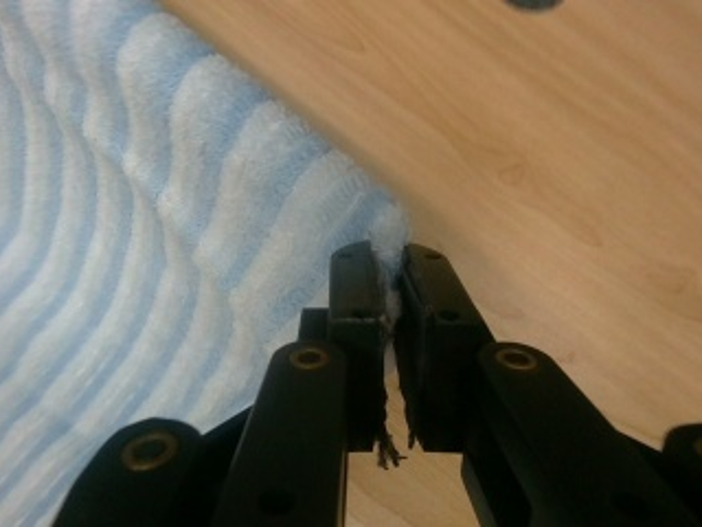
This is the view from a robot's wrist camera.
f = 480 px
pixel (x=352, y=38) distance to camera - 26.3 centimeters
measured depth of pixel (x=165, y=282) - 21.4 centimeters
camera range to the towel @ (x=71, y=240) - 22.0 centimeters
